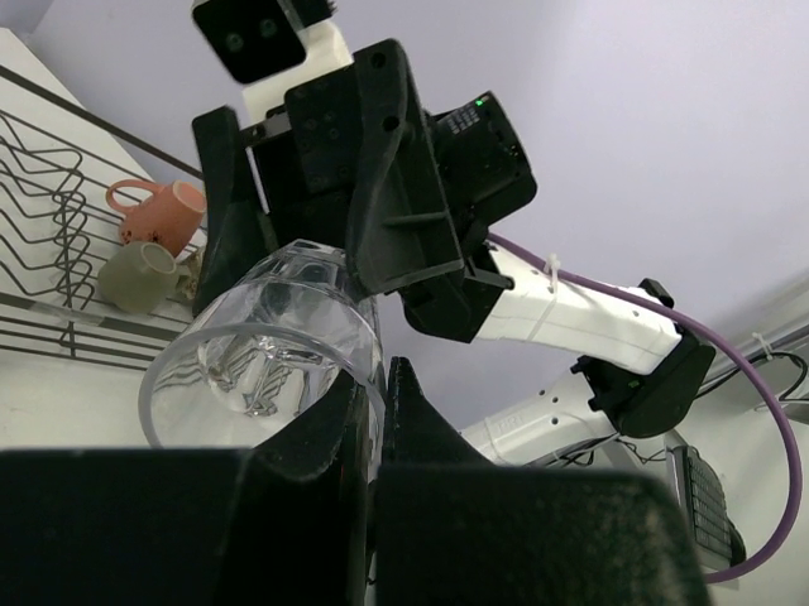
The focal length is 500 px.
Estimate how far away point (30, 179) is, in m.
0.52
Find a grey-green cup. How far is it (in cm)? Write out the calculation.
Location: (142, 274)
Edges: (113, 303), (166, 250)
Size in the image = √((166 - 113)² + (303 - 250)²) = 75 px
Actual size ≈ 7.4 cm
Distance = focal length × actual size / size in the image = 500 × 7.4 / 75 = 49.3 cm
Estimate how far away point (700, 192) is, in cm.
68.0
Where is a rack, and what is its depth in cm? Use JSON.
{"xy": [57, 221], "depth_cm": 51.9}
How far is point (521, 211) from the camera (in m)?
0.72
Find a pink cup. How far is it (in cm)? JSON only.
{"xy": [167, 220], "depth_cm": 53.3}
